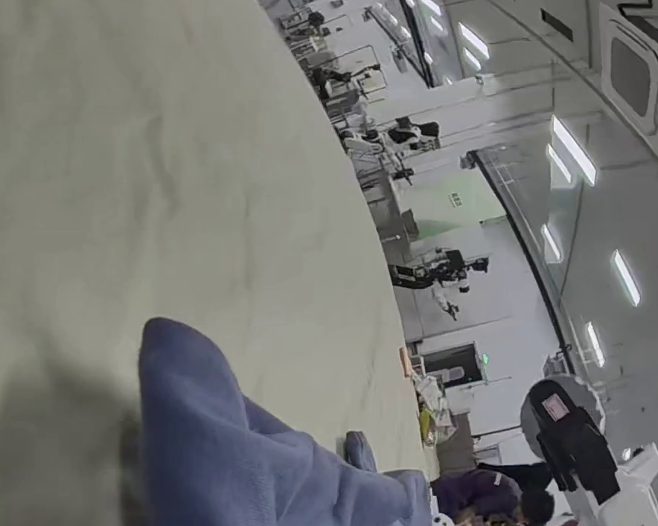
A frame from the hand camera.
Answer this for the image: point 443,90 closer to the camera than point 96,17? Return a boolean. False
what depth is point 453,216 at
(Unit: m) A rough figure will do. 5.7
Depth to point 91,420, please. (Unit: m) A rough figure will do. 0.1
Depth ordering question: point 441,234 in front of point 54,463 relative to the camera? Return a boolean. False
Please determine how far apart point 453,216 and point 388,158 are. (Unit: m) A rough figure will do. 1.2
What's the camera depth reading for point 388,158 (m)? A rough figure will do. 5.4
